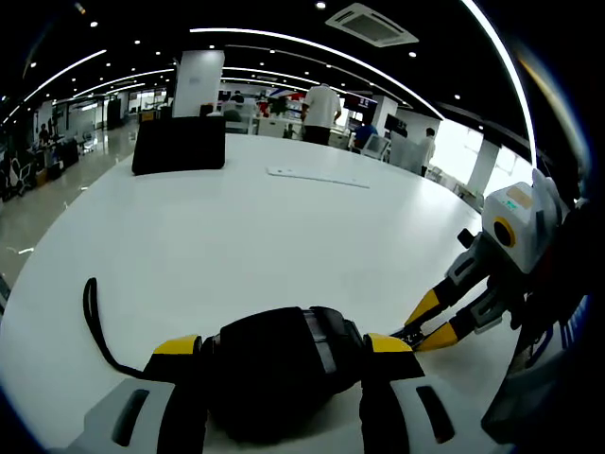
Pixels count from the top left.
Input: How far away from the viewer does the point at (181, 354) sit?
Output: Somewhere near 71 millimetres.
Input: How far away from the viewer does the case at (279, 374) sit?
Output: Somewhere near 62 millimetres.
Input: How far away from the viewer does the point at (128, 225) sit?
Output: Somewhere near 207 millimetres.
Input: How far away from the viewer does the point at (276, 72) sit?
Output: Somewhere near 4544 millimetres.
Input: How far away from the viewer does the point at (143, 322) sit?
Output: Somewhere near 125 millimetres.
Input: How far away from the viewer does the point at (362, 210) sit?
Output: Somewhere near 382 millimetres.
